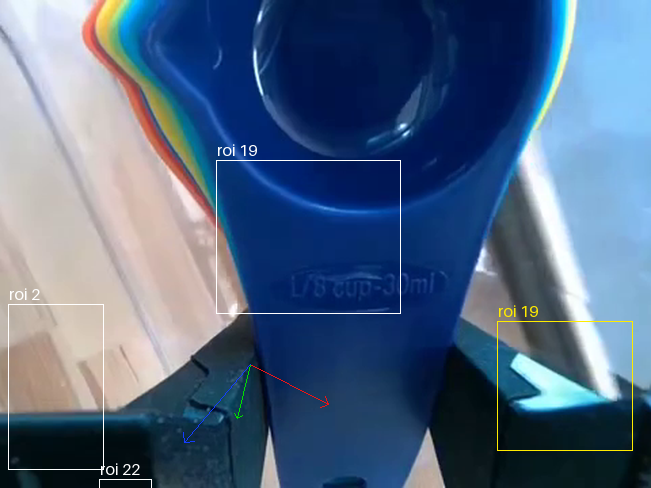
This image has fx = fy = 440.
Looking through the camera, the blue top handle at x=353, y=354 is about 7.9 cm away.
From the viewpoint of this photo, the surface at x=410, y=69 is 7.4 cm away.
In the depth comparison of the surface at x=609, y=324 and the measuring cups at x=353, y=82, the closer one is the measuring cups at x=353, y=82.
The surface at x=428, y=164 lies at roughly 7.2 cm from the camera.
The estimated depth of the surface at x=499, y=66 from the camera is 6.8 cm.
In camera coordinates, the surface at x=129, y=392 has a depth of 22.5 cm.
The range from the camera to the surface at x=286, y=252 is 6.9 cm.
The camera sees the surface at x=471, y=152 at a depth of 6.9 cm.
